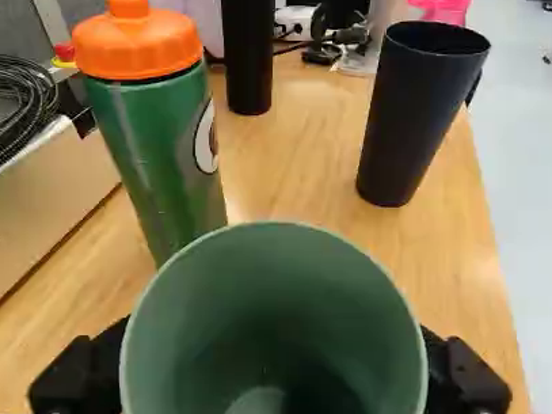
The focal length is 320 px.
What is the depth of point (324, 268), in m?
0.131
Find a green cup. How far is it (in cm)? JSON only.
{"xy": [269, 297], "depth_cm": 15.6}
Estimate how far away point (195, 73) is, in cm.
18.0
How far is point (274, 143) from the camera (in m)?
0.467
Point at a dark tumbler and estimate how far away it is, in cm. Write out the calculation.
Pixel: (418, 109)
Edge pixels: (372, 97), (449, 128)
Span in pixels = √((449 - 372)² + (128 - 97)²) = 83 px
Physical span ≈ 7.5 cm
Distance = focal length · physical span / span in pixels = 320 · 7.5 / 83 = 28.9 cm
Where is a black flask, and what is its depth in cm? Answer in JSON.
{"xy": [246, 19], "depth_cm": 41.5}
